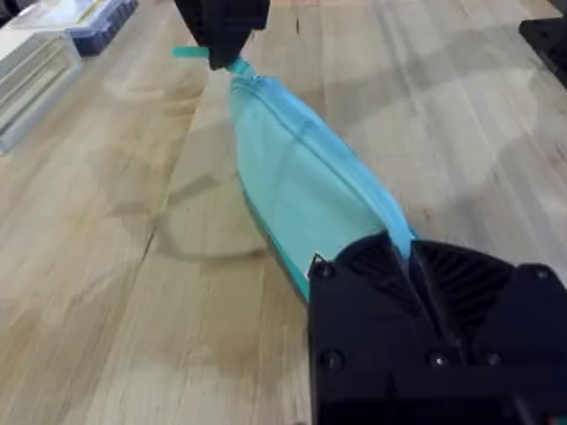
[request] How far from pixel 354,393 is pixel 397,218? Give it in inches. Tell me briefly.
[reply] distance from pixel 397,218 to pixel 354,393 is roughly 3.9in
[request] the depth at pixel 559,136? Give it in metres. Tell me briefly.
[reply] In this image, the depth of pixel 559,136 is roughly 0.372m.
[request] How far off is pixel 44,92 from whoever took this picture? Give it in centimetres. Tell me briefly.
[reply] Measured from the camera, pixel 44,92 is 50.7cm away.
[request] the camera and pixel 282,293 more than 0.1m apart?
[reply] yes
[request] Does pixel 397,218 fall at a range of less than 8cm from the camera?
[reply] no
